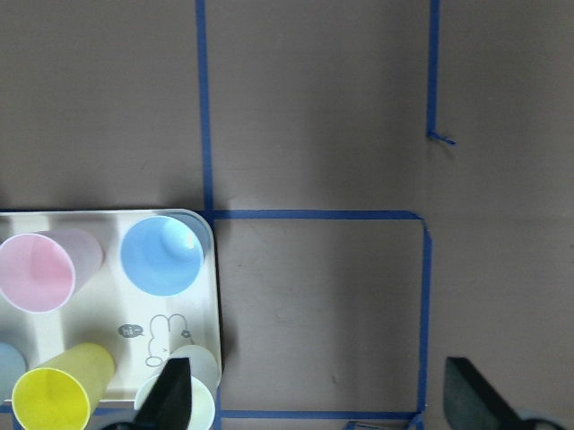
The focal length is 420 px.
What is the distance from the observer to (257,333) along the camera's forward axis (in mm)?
477

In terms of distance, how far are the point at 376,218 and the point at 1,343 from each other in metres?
0.449

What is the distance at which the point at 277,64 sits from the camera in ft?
1.423

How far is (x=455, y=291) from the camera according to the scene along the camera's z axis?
0.467 metres

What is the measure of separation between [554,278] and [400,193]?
200 millimetres

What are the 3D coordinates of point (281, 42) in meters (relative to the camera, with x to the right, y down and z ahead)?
(-0.008, -0.180, 0.430)

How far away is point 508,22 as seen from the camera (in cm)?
42.5

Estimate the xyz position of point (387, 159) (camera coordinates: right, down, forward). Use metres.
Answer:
(0.105, -0.062, 0.446)

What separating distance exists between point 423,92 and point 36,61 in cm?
40.8

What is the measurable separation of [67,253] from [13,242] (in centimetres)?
5.4

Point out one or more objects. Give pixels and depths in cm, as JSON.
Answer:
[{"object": "tray", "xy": [153, 331], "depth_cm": 47.7}]

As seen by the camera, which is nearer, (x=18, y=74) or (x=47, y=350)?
(x=18, y=74)

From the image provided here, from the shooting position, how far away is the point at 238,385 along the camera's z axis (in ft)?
1.598

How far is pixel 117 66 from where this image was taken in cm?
43.5

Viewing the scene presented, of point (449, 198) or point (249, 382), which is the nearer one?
point (449, 198)

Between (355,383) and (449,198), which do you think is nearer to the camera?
(449,198)

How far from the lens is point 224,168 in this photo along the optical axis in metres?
0.450

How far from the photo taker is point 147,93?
0.439 m
